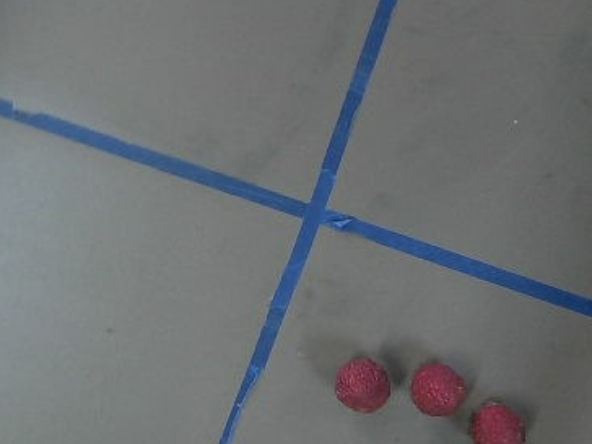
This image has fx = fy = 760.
So how far away from us is pixel column 553, row 88 in this picture? Tell me briefly.
Answer: 18.1 in, roughly.
Estimate the distance between the camera and pixel column 309, row 181. Tell me briefly.
Answer: Approximately 17.8 in.
I want to know how far pixel column 425, row 249 is from the camera. Tell me briefly.
Answer: Roughly 18.2 in.
Checking: how far is pixel column 30, row 137 from my camera right now? Tell me briefly.
Answer: Close to 17.1 in.
